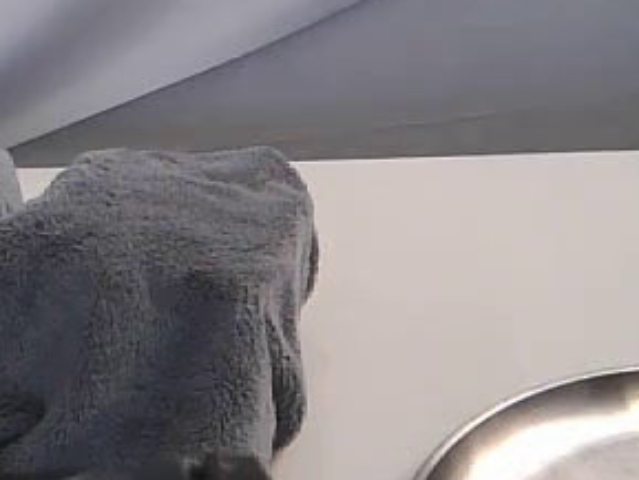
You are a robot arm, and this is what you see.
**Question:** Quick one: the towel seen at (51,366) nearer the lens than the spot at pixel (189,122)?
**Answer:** Yes.

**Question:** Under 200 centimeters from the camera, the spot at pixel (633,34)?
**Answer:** Yes.

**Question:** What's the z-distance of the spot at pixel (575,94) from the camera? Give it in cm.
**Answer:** 118 centimeters.

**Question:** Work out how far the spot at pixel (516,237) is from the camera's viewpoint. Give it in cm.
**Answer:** 60 centimeters.

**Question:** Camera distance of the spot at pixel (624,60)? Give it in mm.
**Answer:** 1167 millimeters.

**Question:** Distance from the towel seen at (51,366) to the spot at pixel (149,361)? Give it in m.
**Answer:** 0.04 meters.

